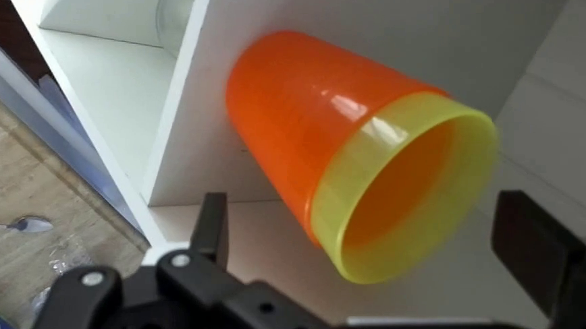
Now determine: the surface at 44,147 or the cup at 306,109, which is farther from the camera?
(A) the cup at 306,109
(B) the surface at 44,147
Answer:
B
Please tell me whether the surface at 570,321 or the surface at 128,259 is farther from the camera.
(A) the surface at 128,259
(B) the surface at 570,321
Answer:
A
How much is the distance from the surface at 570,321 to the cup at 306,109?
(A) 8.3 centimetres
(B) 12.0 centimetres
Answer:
B
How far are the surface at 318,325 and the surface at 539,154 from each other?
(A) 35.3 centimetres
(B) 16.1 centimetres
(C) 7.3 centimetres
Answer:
A
